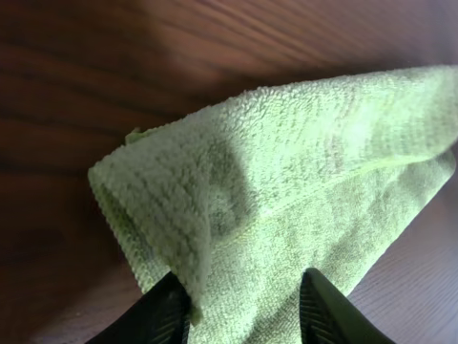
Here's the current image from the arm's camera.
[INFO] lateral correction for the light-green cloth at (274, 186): right
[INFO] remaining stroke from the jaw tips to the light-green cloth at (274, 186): 5.1 centimeters
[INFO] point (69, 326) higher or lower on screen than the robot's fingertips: lower
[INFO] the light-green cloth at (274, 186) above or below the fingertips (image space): above
